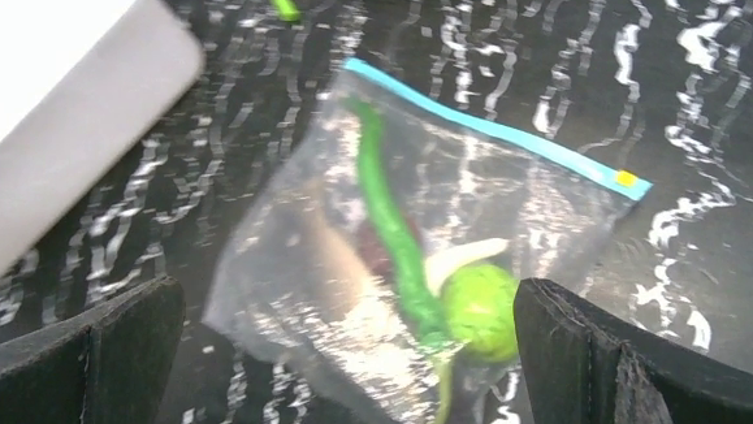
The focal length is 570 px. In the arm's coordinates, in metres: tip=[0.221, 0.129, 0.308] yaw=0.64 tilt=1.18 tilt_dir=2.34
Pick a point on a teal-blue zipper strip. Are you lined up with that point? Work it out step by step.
Teal-blue zipper strip: pixel (620, 181)
Going straight down, the gripper lands at: (470, 344)
Error right in the image ≈ 0.113 m
Error up in the image ≈ 0.120 m
Image right, in the arm's axes = (cos(yaw), sin(yaw)) = (cos(0.64), sin(0.64)) = (0.802, 0.597)
Image up, in the arm's axes = (-sin(yaw), cos(yaw)) = (-0.597, 0.802)
Move = error right * image right + error up * image up = 0.113 * (0.802, 0.597) + 0.120 * (-0.597, 0.802) = (0.019, 0.164) m
Goal = tip + move = (0.221, 0.129) + (0.019, 0.164) = (0.240, 0.293) m
Distance to move = sqrt(0.019^2 + 0.164^2) = 0.165 m
Lined up (within 0.02 m)? 0.165 >= 0.02, so no
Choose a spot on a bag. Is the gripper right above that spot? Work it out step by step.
Bag: pixel (425, 204)
Going straight down, the gripper lands at: (470, 344)
Error right in the image ≈ -0.037 m
Error up in the image ≈ 0.117 m
Image right, in the arm's axes = (cos(yaw), sin(yaw)) = (cos(0.64), sin(0.64)) = (0.802, 0.597)
Image up, in the arm's axes = (-sin(yaw), cos(yaw)) = (-0.597, 0.802)
Move = error right * image right + error up * image up = -0.037 * (0.802, 0.597) + 0.117 * (-0.597, 0.802) = (-0.100, 0.072) m
Goal = tip + move = (0.221, 0.129) + (-0.100, 0.072) = (0.121, 0.201) m
Distance to move = sqrt((-0.100)^2 + 0.072^2) = 0.123 m
Lined up (within 0.02 m)? 0.123 >= 0.02, so no
